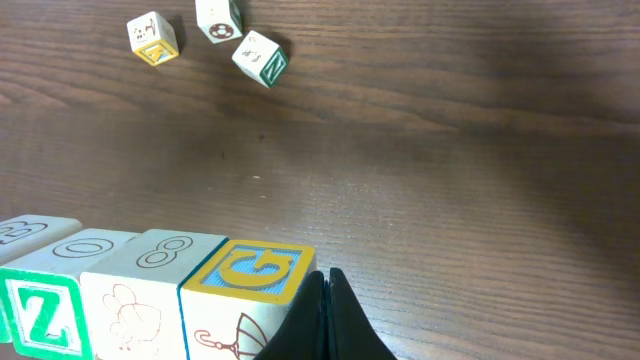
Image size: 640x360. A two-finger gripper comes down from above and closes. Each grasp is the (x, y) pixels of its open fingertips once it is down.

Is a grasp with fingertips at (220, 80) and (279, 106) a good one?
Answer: No

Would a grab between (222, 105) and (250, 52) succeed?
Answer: No

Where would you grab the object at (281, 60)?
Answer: [[250, 92], [281, 41]]

